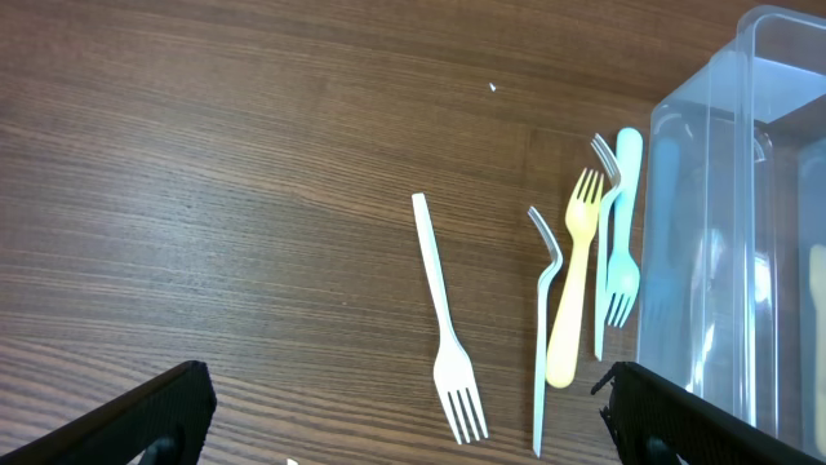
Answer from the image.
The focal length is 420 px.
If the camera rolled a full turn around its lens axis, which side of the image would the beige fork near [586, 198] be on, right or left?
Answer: right
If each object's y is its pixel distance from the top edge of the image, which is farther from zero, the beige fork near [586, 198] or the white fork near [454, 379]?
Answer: the white fork
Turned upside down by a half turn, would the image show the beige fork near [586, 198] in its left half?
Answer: yes
